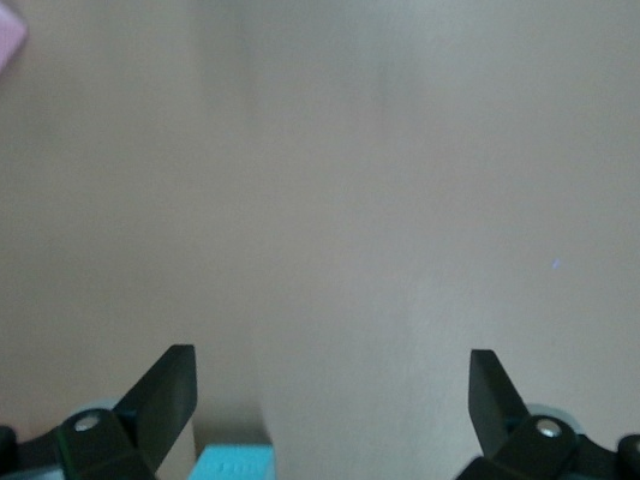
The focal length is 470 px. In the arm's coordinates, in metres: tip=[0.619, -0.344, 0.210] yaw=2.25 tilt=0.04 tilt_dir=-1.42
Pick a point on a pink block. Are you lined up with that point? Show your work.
Pink block: pixel (0, 30)
Spot straight below the gripper: (358, 255)
Error right in the picture ≈ -0.269 m
Error up in the picture ≈ 0.180 m
Picture right, in the arm's axes = (cos(yaw), sin(yaw)) = (cos(2.25), sin(2.25)) = (-0.628, 0.778)
Picture up, in the arm's axes = (-sin(yaw), cos(yaw)) = (-0.778, -0.628)
Move = error right * picture right + error up * picture up = -0.269 * (-0.628, 0.778) + 0.180 * (-0.778, -0.628) = (0.029, -0.322) m
Target = tip + move = (0.619, -0.344) + (0.029, -0.322) = (0.648, -0.666) m
Length of the move = sqrt(0.029^2 + (-0.322)^2) = 0.323 m
Lined up (within 0.02 m)? 0.323 >= 0.02, so no
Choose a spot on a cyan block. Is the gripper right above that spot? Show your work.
Cyan block: pixel (221, 461)
Spot straight below the gripper: (358, 255)
Error right in the picture ≈ -0.113 m
Error up in the picture ≈ -0.164 m
Picture right, in the arm's axes = (cos(yaw), sin(yaw)) = (cos(2.25), sin(2.25)) = (-0.628, 0.778)
Picture up, in the arm's axes = (-sin(yaw), cos(yaw)) = (-0.778, -0.628)
Move = error right * picture right + error up * picture up = -0.113 * (-0.628, 0.778) + (-0.164) * (-0.778, -0.628) = (0.199, 0.015) m
Target = tip + move = (0.619, -0.344) + (0.199, 0.015) = (0.818, -0.329) m
Length of the move = sqrt(0.199^2 + 0.015^2) = 0.200 m
Lined up (within 0.02 m)? 0.200 >= 0.02, so no
